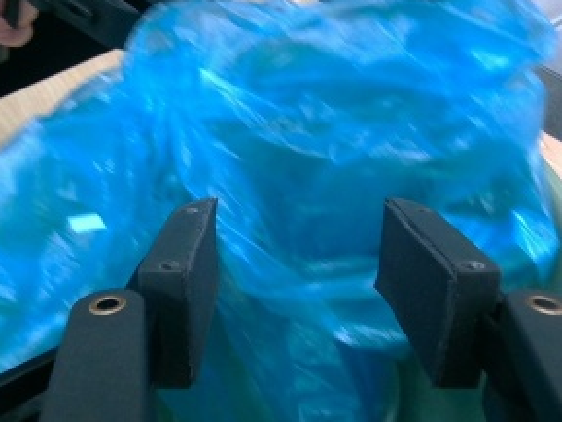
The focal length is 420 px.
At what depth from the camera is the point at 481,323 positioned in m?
0.071

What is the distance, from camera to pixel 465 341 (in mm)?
73

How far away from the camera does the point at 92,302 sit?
0.068 m

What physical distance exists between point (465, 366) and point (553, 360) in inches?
0.80

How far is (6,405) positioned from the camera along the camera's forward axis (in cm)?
6.2

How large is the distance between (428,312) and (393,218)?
23 millimetres

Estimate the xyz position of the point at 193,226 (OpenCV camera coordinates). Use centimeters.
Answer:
(-1.9, 0.3, 9.0)

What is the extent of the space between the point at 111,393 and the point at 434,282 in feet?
0.177

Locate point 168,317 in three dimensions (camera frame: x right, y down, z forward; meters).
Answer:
(-0.020, 0.019, 0.074)

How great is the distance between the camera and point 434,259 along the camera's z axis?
0.246 ft

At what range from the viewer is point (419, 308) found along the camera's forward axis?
8.0 centimetres

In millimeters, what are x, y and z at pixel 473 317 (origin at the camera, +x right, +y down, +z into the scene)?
(32, 18, 72)

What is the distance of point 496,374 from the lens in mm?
67

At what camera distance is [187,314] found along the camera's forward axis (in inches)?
2.93

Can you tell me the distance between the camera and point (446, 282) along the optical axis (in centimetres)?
7.1

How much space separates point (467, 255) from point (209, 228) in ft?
0.171
